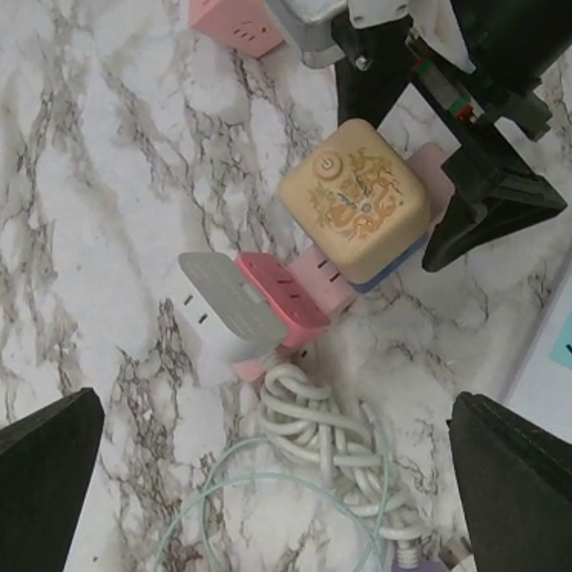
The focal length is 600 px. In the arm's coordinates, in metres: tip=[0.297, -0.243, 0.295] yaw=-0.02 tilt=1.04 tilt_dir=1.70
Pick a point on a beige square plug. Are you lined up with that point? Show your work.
Beige square plug: pixel (355, 197)
Where the gripper would land if lowered straight down: (390, 418)
Offset right in the image ≈ 0.001 m
Offset up in the image ≈ 0.102 m
Image right, in the arm's axes = (cos(yaw), sin(yaw)) = (cos(-0.02), sin(-0.02)) = (1.000, -0.020)
Image up, in the arm's axes = (-sin(yaw), cos(yaw)) = (0.020, 1.000)
Move = offset right × image right + offset up × image up = 0.001 × (1.000, -0.020) + 0.102 × (0.020, 1.000) = (0.003, 0.102) m
Target = tip + move = (0.297, -0.243) + (0.003, 0.102) = (0.300, -0.141) m
Distance to move = √(0.003² + 0.102²) = 0.102 m
Lined up (within 0.02 m)? 0.102 ≥ 0.02, so no
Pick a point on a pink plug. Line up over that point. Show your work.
Pink plug: pixel (229, 13)
Where the gripper would land if lowered straight down: (390, 418)
Offset right in the image ≈ -0.094 m
Offset up in the image ≈ 0.269 m
Image right, in the arm's axes = (cos(yaw), sin(yaw)) = (cos(-0.02), sin(-0.02)) = (1.000, -0.020)
Image up, in the arm's axes = (-sin(yaw), cos(yaw)) = (0.020, 1.000)
Move = offset right × image right + offset up × image up = -0.094 × (1.000, -0.020) + 0.269 × (0.020, 1.000) = (-0.089, 0.271) m
Target = tip + move = (0.297, -0.243) + (-0.089, 0.271) = (0.208, 0.028) m
Distance to move = √((-0.089)² + 0.271²) = 0.285 m
Already lined up (within 0.02 m)? 0.285 ≥ 0.02, so no
